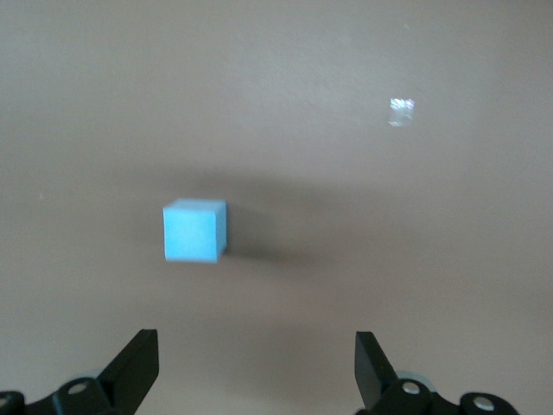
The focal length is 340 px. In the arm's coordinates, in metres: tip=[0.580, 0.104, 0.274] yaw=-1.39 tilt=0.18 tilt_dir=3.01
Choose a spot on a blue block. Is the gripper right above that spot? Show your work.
Blue block: pixel (194, 222)
Spot straight below the gripper: (282, 203)
Gap right in the image ≈ -0.095 m
Gap up in the image ≈ -0.005 m
Image right, in the arm's axes = (cos(yaw), sin(yaw)) = (cos(-1.39), sin(-1.39)) = (0.180, -0.984)
Image up, in the arm's axes = (-sin(yaw), cos(yaw)) = (0.984, 0.180)
Move = gap right × image right + gap up × image up = -0.095 × (0.180, -0.984) + (-0.005) × (0.984, 0.180) = (-0.022, 0.093) m
Target = tip + move = (0.580, 0.104) + (-0.022, 0.093) = (0.558, 0.197) m
Length of the move = √((-0.022)² + 0.093²) = 0.096 m
Lined up (within 0.02 m)? 0.096 ≥ 0.02, so no
